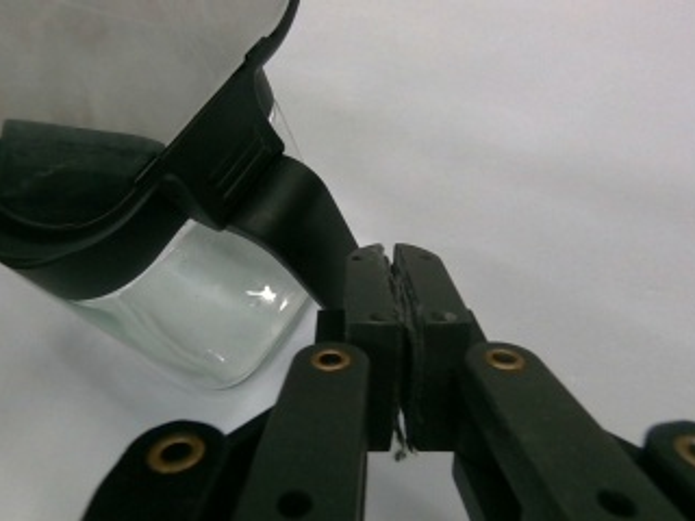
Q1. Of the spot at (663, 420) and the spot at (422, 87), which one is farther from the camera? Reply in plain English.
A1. In this photo, of the spot at (422, 87) and the spot at (663, 420), the more distant one is the spot at (422, 87).

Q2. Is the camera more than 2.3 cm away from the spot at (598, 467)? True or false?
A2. True.

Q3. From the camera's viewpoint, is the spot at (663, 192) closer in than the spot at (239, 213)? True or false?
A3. False.

